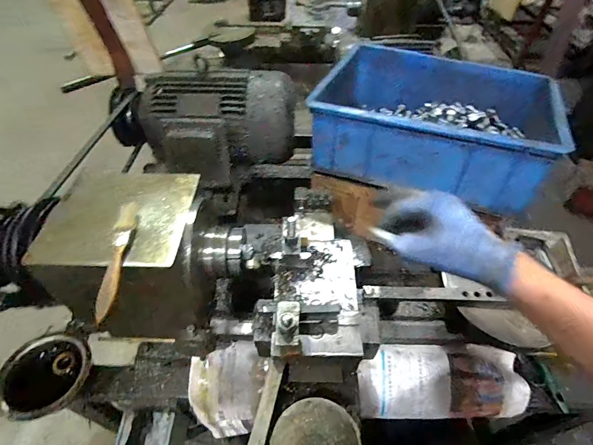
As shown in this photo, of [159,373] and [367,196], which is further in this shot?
[367,196]

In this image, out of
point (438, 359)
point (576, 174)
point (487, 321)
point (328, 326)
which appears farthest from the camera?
point (576, 174)

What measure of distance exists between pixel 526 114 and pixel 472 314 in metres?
0.454

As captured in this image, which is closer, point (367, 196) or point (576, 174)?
point (367, 196)

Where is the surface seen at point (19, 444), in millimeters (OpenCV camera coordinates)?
(-882, 707, 1102)

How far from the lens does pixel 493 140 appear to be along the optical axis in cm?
51.2

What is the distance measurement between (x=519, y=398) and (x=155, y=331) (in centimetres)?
66.6

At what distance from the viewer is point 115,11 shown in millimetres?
762

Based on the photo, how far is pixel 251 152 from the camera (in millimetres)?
732

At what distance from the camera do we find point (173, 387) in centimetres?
60.4

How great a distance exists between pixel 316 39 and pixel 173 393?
1.075 meters

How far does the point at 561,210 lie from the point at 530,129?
1.870 metres

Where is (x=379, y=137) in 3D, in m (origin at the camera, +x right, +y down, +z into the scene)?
(0.139, -0.142, 0.579)

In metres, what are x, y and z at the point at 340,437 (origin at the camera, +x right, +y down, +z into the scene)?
(0.049, 0.239, 0.384)

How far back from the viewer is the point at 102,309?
1.121 ft

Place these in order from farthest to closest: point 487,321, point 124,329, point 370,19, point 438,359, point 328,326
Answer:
1. point 370,19
2. point 124,329
3. point 438,359
4. point 487,321
5. point 328,326

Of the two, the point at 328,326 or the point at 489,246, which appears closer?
the point at 489,246

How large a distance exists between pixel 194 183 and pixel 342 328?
275 mm

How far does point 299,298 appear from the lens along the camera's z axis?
47.1 centimetres

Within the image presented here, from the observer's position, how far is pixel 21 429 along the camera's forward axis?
1126mm

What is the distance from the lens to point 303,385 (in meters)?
0.441

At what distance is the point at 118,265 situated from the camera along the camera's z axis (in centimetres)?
37.8

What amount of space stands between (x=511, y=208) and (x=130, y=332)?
721 mm
